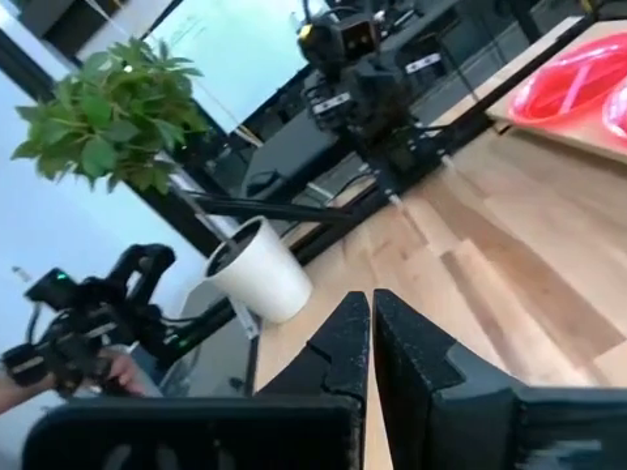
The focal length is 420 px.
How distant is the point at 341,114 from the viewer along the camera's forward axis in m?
0.537

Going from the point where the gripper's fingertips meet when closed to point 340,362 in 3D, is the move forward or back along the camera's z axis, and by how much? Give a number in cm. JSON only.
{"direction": "back", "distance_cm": 4.2}

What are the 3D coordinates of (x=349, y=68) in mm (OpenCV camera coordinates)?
(44, -202, 509)

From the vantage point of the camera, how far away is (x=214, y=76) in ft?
12.059

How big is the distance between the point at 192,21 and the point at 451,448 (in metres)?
4.065

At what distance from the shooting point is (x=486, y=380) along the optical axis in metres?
0.061

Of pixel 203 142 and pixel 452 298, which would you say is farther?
pixel 203 142

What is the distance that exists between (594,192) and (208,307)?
0.721 meters

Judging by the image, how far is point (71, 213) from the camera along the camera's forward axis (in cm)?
280.9

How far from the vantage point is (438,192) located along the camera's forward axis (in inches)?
25.76

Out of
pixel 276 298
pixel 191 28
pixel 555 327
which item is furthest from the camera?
pixel 191 28

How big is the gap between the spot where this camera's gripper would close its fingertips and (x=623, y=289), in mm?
334

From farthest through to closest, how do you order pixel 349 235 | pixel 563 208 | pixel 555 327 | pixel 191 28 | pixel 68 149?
pixel 191 28, pixel 349 235, pixel 68 149, pixel 563 208, pixel 555 327

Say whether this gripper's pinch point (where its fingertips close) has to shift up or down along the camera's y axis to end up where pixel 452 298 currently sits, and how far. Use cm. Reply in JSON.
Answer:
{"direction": "down", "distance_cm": 5.2}

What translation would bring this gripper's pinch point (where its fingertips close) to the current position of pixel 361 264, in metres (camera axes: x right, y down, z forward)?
(0.060, 0.027, 0.547)

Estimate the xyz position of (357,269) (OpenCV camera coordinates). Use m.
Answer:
(0.069, 0.053, 0.652)

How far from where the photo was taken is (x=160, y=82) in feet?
1.879

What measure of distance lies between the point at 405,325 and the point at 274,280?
57.4 centimetres

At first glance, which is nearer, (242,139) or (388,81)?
(388,81)

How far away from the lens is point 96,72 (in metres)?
0.529

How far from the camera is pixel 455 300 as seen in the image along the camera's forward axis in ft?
1.511

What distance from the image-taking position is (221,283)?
63.4 cm

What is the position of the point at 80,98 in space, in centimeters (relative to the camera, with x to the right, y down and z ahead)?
(-28.0, -16.4, 51.5)

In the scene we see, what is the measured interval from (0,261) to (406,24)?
2.851 meters

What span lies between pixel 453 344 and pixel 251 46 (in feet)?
12.723

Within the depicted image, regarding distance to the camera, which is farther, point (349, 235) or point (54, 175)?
point (349, 235)

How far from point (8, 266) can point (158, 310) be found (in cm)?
243.3
